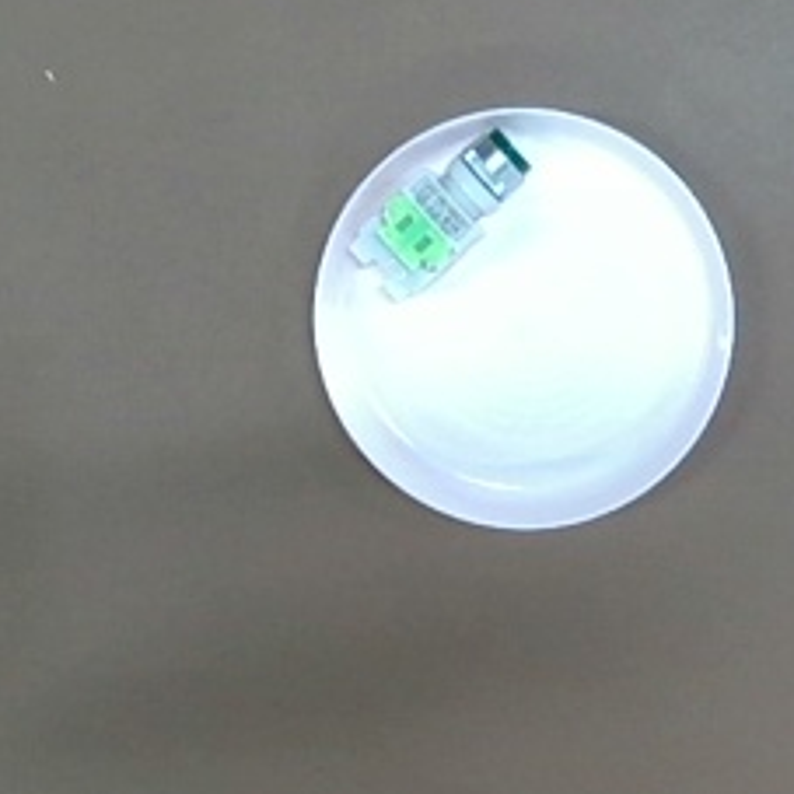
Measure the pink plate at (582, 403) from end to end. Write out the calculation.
Real size ~ 18.7 cm
Edges: (313, 320), (736, 320)
Apparent size = 736 - 313 = 423 px
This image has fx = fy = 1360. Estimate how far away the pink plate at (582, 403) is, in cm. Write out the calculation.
Distance from the camera = focal length * real size / apparent size = 1360 * 18.7 / 423 = 60.1 cm
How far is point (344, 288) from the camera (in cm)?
60.4
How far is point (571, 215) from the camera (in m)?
0.60
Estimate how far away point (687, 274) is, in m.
0.60
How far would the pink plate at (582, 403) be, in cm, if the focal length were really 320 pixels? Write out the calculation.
Distance from the camera = focal length * real size / apparent size = 320 * 18.7 / 423 = 14.1 cm
